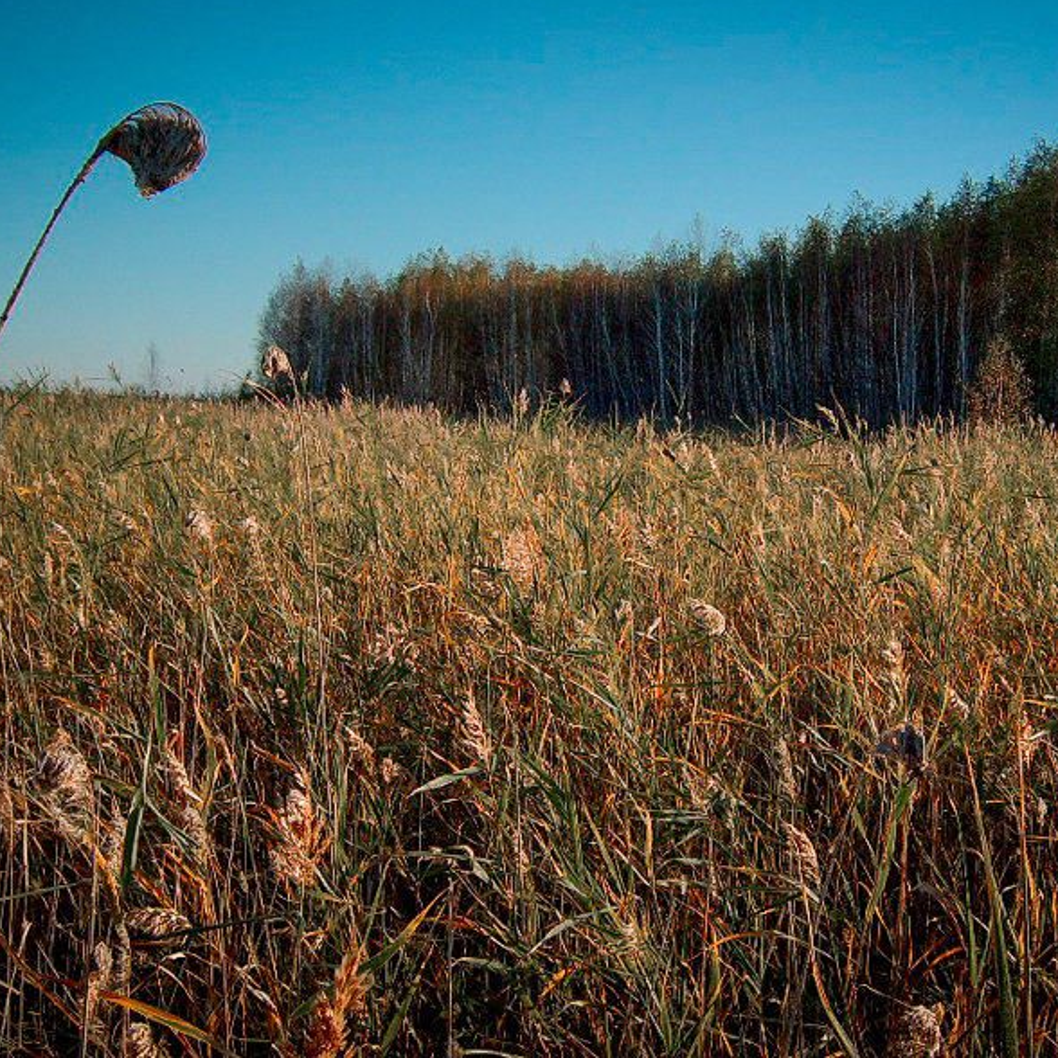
Please give distance of the dried flower head at x=297, y=837 from the brown seed pod at x=157, y=146. In feet, please. Number only.
3.3
What's the range from the camera to the dried flower head at x=297, y=837? In feet, please. Number only.
4.5
What distance is the point at x=655, y=812 from the camera at? In feet, please. Number only.
5.9
Give the depth of the brown seed pod at x=157, y=146 relative to the camera. In feet, please. Number only.
4.1
